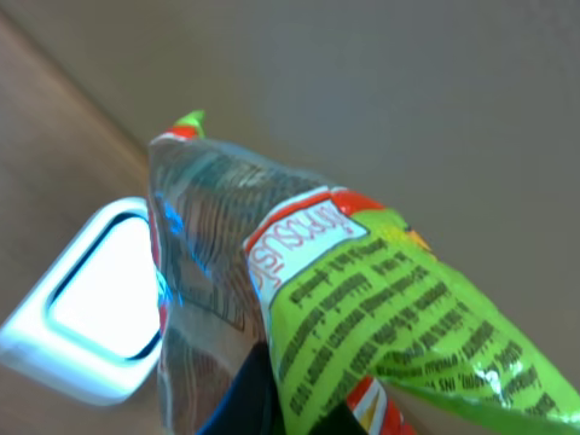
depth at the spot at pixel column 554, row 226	22.7cm
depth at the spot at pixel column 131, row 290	25.1cm
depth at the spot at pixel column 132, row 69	29.5cm
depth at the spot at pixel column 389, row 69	20.6cm
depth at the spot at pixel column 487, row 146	21.2cm
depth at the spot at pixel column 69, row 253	23.6cm
